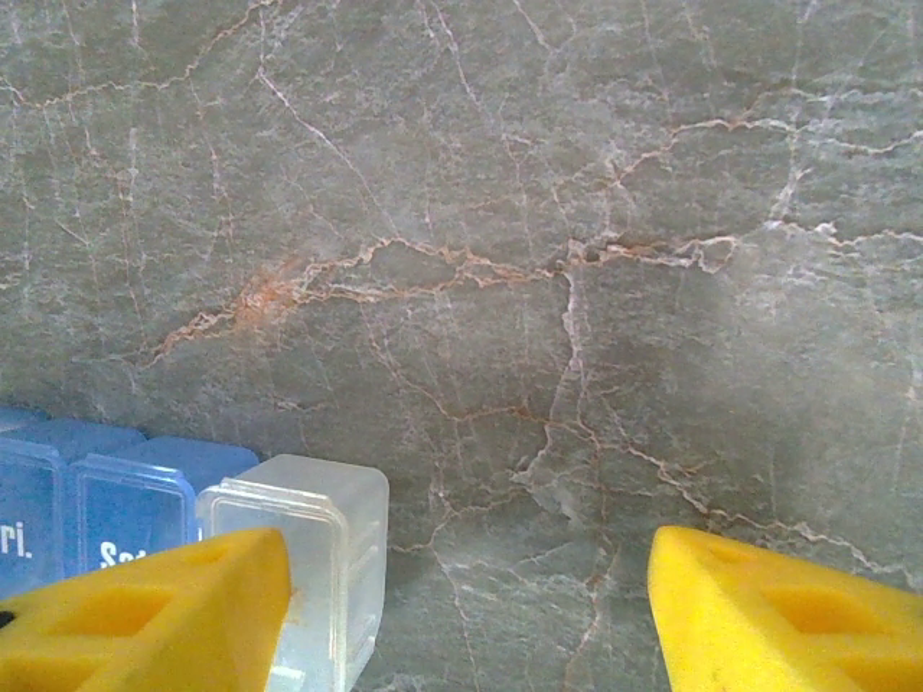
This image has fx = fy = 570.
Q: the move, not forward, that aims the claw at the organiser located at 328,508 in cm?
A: 2.3 cm to the left and 0.8 cm up
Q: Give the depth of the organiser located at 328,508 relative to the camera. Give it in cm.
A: 9.2 cm
